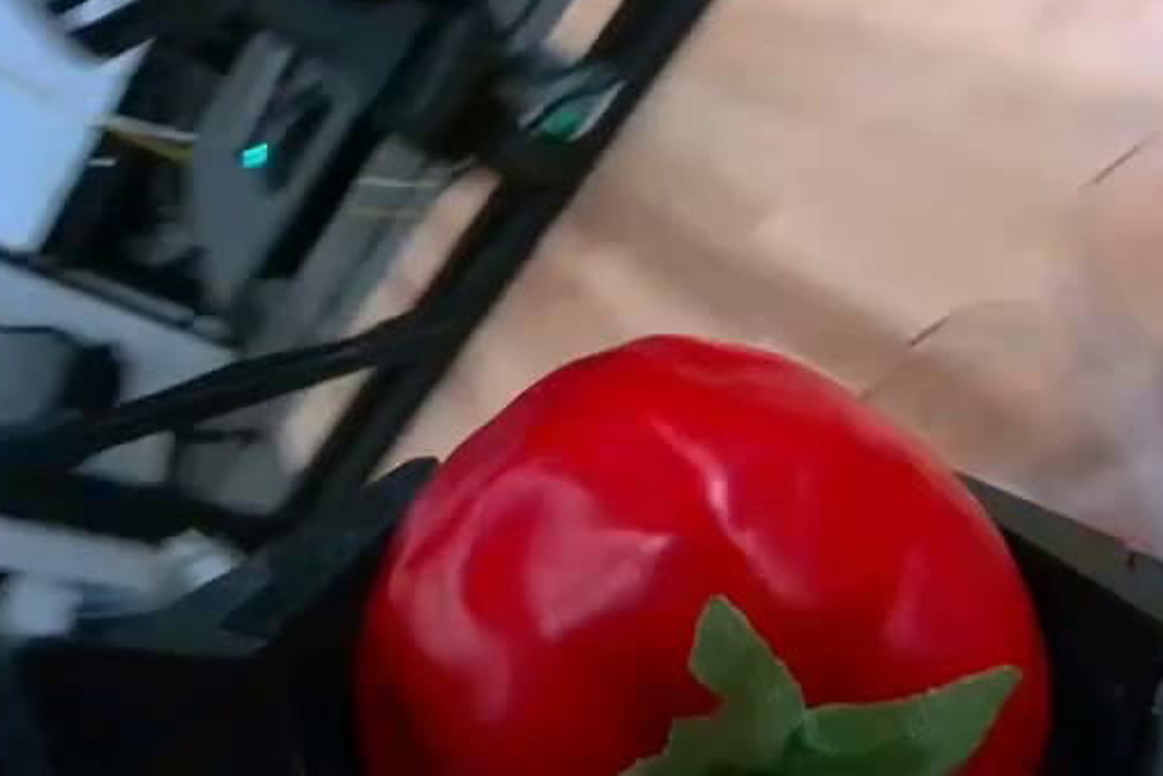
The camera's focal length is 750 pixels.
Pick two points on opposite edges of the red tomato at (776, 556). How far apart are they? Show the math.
Actual size ≈ 5.9 cm
Edges: (390, 556), (1009, 556)
Size in pixels = 1009 - 390 = 619 px
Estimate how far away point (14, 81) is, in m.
2.404
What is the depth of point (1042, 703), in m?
0.068
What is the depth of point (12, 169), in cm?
250.2
